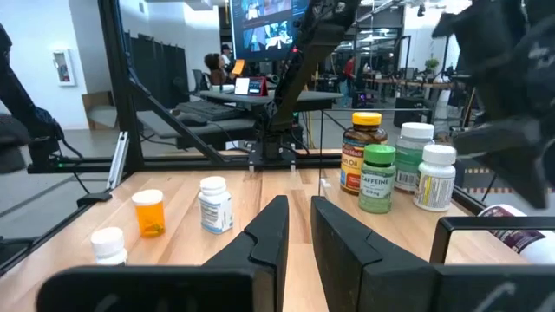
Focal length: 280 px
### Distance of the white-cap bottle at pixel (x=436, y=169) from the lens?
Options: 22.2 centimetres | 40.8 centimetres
40.8 centimetres

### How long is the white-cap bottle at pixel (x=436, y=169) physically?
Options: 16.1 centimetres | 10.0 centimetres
10.0 centimetres

